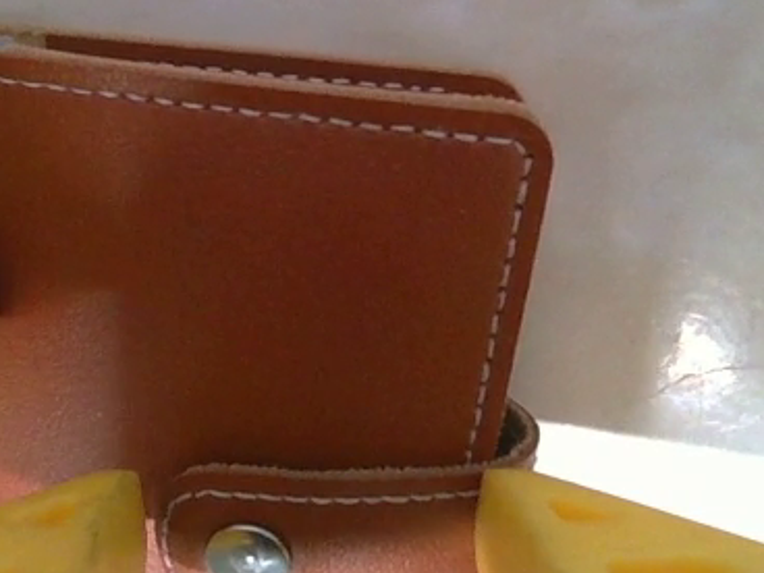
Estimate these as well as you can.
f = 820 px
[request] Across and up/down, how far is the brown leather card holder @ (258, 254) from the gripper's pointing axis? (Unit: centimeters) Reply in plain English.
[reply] To line the gripper up with the brown leather card holder @ (258, 254) in its own frame, it should move 0.6 centimeters left and 3.1 centimeters up.
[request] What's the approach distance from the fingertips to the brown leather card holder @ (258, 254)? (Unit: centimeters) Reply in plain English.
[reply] The forward distance from the fingertips along the gripper's pointing direction to the brown leather card holder @ (258, 254) is 0.5 centimeters.
